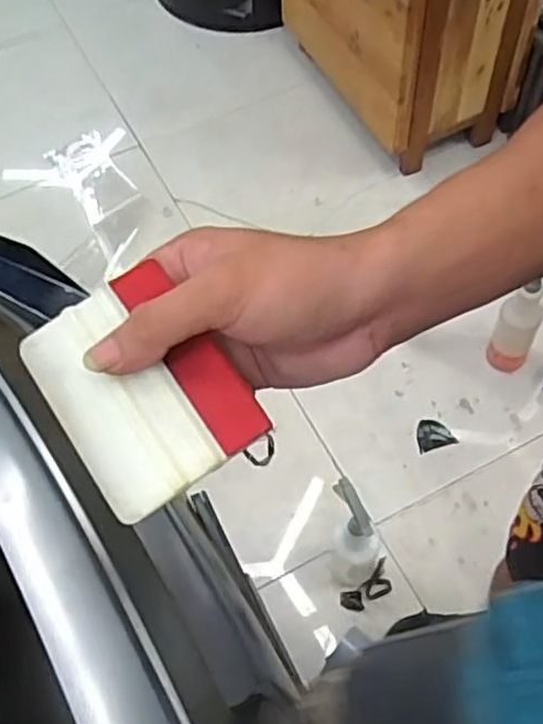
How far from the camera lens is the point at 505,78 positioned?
1.704m

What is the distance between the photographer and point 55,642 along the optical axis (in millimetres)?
358

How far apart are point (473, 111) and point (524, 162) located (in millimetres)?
1545

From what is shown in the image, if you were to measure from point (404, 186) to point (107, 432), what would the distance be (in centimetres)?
168.4

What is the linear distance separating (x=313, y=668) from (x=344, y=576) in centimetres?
18.2

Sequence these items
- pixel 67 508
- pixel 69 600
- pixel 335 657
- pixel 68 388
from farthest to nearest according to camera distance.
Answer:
pixel 335 657, pixel 67 508, pixel 69 600, pixel 68 388

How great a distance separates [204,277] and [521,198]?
151 mm

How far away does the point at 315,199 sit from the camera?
1828 mm

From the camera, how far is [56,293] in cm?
58.2

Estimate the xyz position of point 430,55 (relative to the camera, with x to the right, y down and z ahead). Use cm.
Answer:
(34.1, -65.1, 154.4)

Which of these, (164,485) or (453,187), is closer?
(164,485)

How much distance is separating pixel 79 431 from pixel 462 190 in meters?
0.205

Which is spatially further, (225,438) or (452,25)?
(452,25)

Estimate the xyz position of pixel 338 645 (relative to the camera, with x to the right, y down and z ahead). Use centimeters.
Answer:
(11.9, 50.2, 122.9)

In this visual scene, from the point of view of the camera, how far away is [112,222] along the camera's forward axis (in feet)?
5.781

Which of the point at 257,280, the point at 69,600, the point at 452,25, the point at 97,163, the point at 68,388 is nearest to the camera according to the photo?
the point at 257,280

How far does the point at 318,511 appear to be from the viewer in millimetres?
1386

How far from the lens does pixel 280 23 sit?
84.50 inches

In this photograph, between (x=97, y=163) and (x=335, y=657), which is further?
(x=97, y=163)

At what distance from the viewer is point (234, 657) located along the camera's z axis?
43.9 cm

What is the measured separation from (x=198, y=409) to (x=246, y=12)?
2.084 metres

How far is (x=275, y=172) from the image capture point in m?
1.869

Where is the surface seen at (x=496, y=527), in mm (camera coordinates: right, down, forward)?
(423, 314, 1307)
